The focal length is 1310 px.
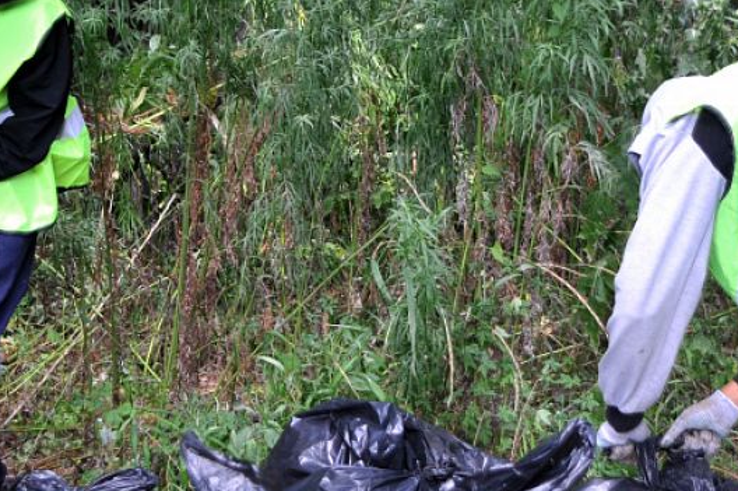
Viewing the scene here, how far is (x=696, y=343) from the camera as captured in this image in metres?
3.75

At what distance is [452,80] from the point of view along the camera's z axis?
3601 millimetres

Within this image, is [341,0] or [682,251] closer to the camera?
[682,251]

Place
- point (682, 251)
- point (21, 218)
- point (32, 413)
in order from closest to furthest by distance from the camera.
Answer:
point (682, 251) < point (21, 218) < point (32, 413)

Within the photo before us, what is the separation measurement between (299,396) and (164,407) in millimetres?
472

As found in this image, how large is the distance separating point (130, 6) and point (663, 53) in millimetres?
1650

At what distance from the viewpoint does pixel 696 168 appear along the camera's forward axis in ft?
8.26

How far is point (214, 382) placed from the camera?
158 inches

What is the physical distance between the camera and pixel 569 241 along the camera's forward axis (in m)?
3.77

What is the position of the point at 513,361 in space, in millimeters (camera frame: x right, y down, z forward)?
(386, 313, 3550)

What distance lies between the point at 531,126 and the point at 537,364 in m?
0.68

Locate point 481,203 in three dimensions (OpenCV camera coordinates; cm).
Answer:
(31, -11, 366)

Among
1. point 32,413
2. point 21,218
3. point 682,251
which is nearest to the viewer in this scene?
point 682,251

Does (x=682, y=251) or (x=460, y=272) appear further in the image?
(x=460, y=272)

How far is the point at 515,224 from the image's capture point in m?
3.71

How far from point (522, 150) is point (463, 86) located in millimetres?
240

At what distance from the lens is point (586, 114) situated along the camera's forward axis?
358 centimetres

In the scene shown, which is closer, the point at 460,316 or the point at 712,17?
the point at 460,316

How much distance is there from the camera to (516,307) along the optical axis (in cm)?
360

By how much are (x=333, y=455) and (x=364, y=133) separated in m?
1.41

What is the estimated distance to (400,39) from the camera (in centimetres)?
371

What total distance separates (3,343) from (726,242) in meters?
2.85

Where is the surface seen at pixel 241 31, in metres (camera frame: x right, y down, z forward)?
(-0.39, -0.65, 3.99)
